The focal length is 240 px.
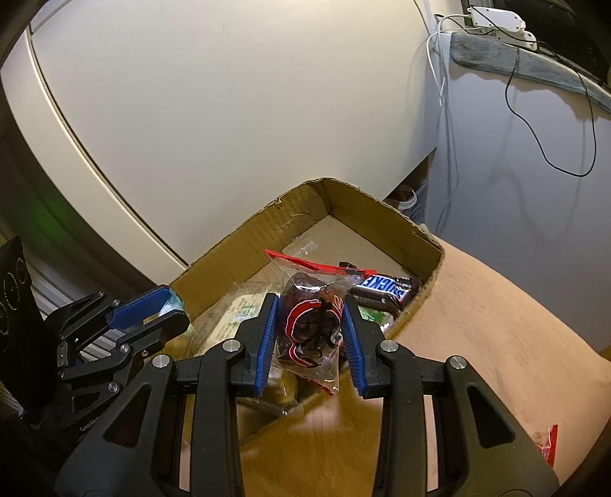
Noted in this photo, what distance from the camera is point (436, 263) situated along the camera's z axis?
0.168 meters

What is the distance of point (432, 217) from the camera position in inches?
28.74

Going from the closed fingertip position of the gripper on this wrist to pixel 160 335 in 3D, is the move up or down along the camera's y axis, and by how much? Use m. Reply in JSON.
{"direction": "down", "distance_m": 0.021}

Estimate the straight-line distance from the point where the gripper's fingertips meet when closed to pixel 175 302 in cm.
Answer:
9.5

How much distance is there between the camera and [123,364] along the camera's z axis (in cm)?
8.6

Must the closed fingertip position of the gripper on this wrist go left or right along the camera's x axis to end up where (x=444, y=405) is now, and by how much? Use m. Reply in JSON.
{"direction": "right", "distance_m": 0.044}

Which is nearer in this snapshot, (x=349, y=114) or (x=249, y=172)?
(x=249, y=172)

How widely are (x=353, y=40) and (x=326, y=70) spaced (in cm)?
7.5

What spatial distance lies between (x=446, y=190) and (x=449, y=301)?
55.1 cm

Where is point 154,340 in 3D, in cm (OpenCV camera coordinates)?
(-9.0, 5.9, 10.9)

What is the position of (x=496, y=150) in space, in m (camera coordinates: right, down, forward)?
(0.448, -0.215, 0.390)

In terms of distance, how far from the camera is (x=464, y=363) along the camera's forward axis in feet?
0.200

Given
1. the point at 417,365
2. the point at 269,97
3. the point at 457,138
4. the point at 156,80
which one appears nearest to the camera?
the point at 417,365

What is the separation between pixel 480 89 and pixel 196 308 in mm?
648

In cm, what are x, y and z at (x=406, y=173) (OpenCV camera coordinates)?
(22.4, -15.2, 48.5)

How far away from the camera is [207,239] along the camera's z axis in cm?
25.6

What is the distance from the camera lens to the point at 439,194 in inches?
25.26

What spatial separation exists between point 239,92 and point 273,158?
0.294ft

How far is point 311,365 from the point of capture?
0.106 meters

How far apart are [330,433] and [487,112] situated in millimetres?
618

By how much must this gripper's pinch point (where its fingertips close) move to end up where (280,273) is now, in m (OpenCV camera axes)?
(-0.030, -0.001, 0.131)

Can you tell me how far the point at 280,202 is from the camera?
0.253 meters

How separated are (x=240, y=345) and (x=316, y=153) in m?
0.277

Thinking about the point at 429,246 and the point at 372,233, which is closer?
the point at 429,246

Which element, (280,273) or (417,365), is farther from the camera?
(280,273)

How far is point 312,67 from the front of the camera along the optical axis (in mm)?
228

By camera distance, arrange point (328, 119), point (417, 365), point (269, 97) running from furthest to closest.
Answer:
point (328, 119), point (269, 97), point (417, 365)
